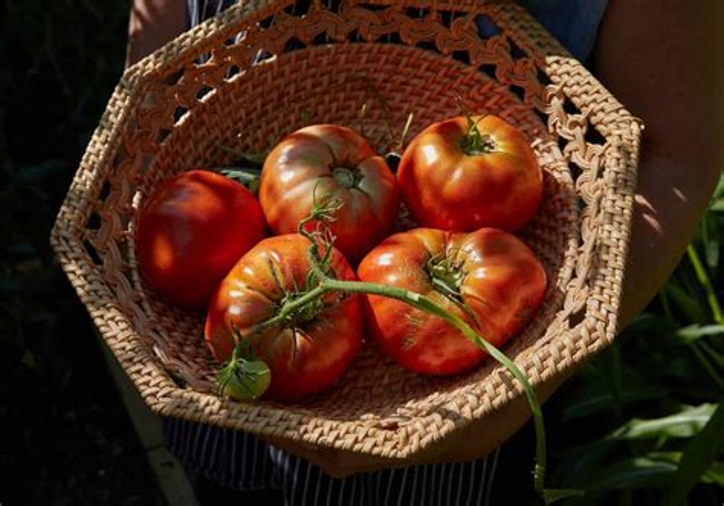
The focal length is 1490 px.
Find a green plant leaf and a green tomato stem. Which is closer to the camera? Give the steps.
Green plant leaf: pixel (668, 424), depth: about 111.7 cm
Green tomato stem: pixel (433, 311), depth: about 78.5 cm
Compare the depths: 78.5 < 111.7
Closer: green tomato stem
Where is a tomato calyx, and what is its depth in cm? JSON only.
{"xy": [243, 373], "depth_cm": 79.5}
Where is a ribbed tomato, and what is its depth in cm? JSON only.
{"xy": [457, 288], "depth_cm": 85.6}
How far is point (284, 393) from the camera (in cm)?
83.0
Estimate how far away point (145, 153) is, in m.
0.93
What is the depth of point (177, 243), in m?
0.87
